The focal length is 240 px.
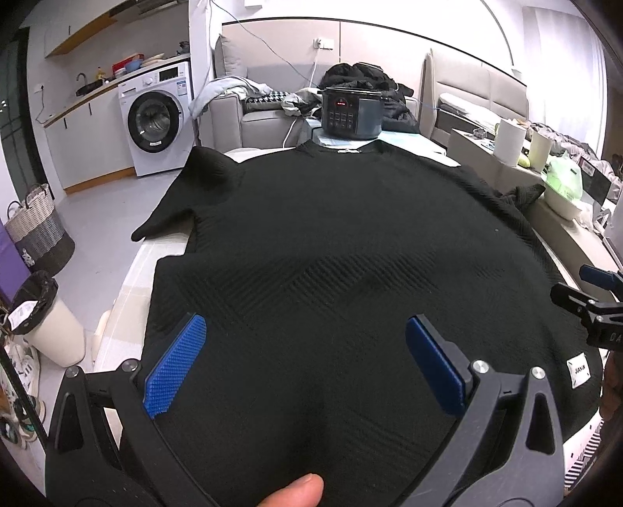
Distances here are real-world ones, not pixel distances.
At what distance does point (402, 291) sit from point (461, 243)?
0.143 meters

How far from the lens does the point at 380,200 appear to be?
0.386 meters

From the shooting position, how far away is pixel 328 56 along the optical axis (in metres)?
1.797

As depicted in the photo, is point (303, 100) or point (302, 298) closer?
point (302, 298)

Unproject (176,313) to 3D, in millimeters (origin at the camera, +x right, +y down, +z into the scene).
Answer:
(-132, 67, 215)

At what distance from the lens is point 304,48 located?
1.726m

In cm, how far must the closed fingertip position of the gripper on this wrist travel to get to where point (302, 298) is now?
10.9

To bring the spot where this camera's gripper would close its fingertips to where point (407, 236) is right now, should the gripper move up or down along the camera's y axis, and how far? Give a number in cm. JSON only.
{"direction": "up", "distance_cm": 5.1}

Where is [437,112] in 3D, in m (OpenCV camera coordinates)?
(1.421, -1.451, 2.002)

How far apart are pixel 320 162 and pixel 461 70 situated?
10.043ft

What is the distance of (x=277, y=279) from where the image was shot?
25.5 centimetres

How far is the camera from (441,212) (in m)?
0.365

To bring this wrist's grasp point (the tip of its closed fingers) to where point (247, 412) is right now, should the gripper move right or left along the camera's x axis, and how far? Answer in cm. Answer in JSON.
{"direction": "left", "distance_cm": 4.5}

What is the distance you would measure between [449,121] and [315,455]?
2.679m

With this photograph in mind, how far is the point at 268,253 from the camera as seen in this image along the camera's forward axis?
28.1 centimetres

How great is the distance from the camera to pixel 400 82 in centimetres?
203.5

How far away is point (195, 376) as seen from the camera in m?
0.175

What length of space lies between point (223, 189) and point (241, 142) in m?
1.331

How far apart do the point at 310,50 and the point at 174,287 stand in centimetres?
246.9

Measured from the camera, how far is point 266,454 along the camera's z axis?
128mm

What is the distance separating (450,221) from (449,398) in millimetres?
349

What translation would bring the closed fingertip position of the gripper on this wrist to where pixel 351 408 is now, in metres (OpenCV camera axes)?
(0.036, 0.092, 0.027)

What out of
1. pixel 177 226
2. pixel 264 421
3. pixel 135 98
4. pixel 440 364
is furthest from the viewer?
pixel 135 98

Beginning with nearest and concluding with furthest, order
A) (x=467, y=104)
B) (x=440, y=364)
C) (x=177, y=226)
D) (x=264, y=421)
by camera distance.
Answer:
(x=440, y=364)
(x=264, y=421)
(x=177, y=226)
(x=467, y=104)

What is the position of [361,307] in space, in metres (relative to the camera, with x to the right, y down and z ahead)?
(0.056, 0.058, 0.230)

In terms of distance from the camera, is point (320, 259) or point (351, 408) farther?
point (320, 259)
